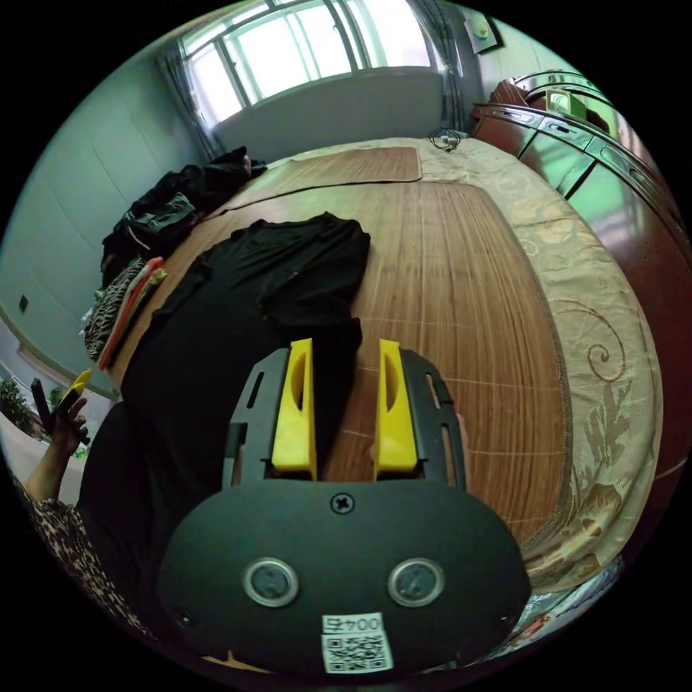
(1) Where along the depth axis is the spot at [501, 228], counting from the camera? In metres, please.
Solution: 0.313 m
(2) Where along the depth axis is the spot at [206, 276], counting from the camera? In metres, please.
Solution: 0.432 m
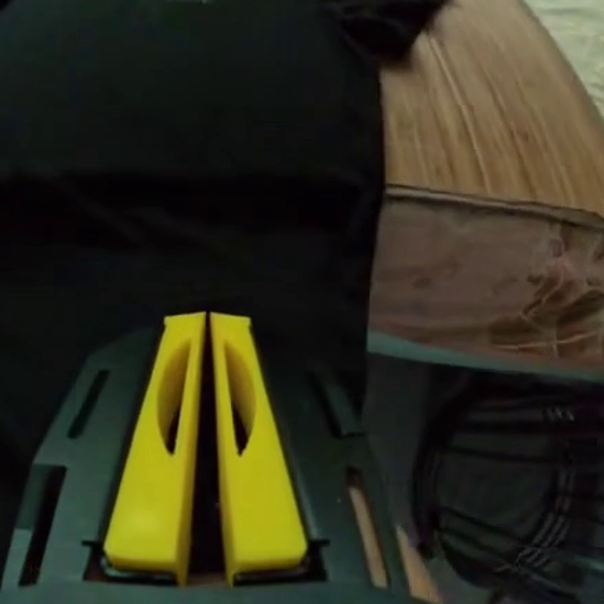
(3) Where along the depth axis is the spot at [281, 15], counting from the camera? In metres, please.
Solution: 0.335 m
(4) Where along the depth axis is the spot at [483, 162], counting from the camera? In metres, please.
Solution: 0.299 m
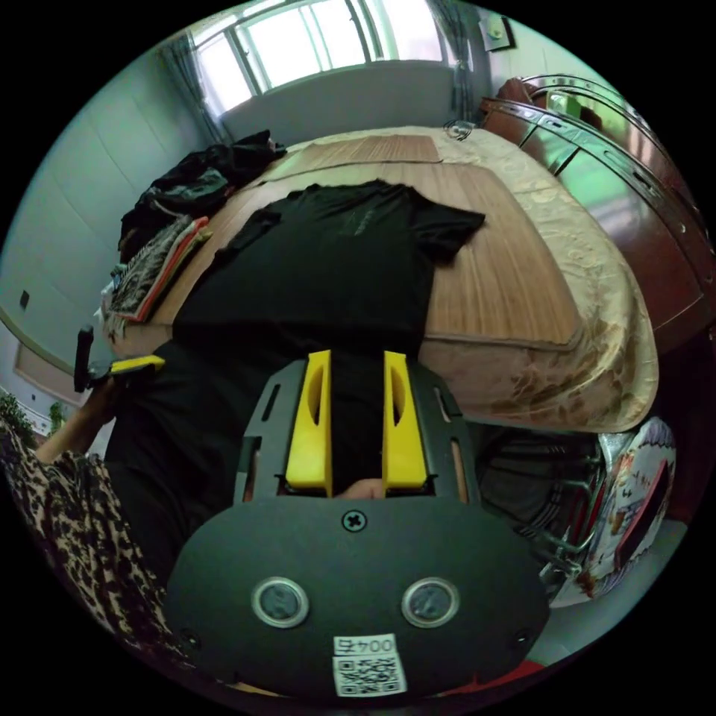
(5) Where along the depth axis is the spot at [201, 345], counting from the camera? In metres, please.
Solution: 0.384 m
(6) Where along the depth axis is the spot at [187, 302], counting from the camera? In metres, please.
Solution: 0.443 m
